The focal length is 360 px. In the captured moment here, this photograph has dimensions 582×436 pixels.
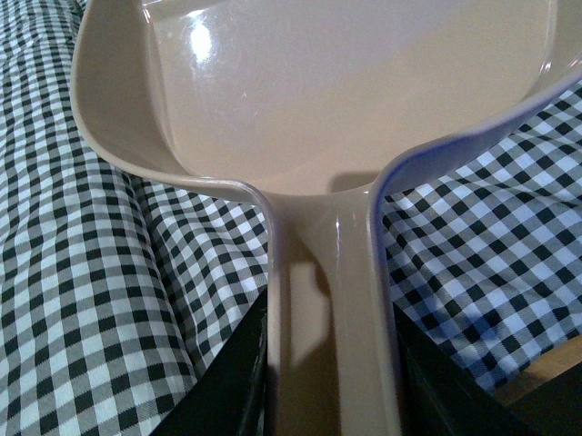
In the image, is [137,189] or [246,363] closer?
[246,363]

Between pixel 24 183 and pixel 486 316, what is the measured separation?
0.408 metres

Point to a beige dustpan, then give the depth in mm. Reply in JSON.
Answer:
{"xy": [355, 82], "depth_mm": 178}

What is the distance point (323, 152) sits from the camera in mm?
175

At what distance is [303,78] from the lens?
187mm

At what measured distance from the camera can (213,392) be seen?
0.065m

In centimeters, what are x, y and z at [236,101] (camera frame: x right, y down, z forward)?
(-2.9, -6.6, 19.6)

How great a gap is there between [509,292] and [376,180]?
0.747ft

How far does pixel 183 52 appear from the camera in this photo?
21.4cm

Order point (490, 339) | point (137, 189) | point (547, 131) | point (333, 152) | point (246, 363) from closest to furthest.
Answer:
1. point (246, 363)
2. point (333, 152)
3. point (490, 339)
4. point (547, 131)
5. point (137, 189)

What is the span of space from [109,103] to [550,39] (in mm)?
204

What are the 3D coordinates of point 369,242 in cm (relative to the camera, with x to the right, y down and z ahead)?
(1.8, 0.5, 8.3)

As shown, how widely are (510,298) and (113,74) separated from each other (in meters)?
0.294

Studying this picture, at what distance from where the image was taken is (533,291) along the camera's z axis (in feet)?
0.843

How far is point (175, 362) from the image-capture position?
0.242 meters

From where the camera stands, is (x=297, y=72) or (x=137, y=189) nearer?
(x=297, y=72)

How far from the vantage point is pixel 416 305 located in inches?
10.65

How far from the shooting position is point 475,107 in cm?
15.5
